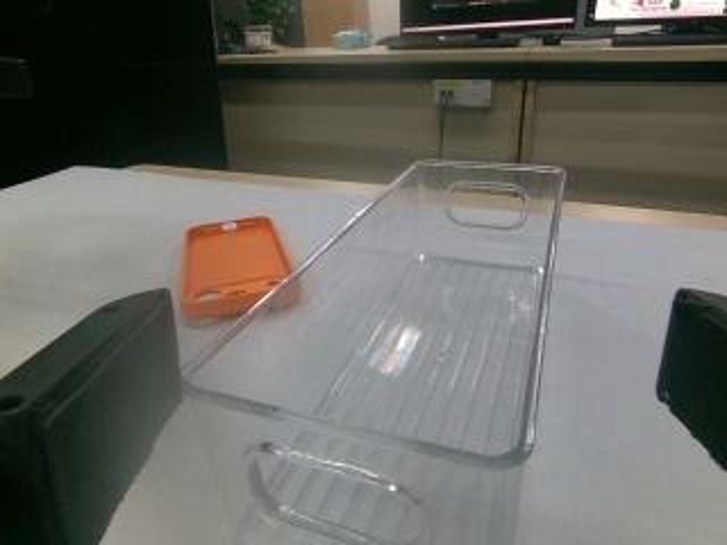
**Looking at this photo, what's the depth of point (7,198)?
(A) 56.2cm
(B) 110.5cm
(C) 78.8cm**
A

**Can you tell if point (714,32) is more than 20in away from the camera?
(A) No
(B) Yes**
B

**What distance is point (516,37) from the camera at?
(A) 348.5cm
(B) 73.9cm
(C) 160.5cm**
C

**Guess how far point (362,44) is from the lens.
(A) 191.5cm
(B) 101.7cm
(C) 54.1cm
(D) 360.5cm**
A

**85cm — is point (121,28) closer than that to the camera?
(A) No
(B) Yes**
A

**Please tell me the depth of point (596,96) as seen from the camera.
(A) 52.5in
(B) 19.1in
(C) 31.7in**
A

